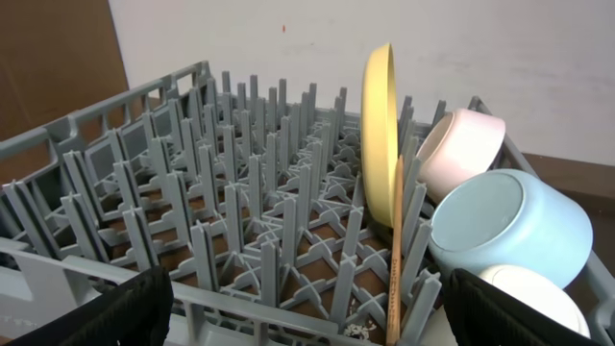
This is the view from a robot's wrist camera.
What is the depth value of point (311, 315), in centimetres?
The depth is 25.4 centimetres.
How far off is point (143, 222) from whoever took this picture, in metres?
Depth: 0.238 metres.
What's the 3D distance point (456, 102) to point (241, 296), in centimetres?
49.1 centimetres
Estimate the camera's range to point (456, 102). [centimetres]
The depth is 55.4 centimetres.
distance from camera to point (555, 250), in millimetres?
That's 205 millimetres.
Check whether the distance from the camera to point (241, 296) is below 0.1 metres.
nope
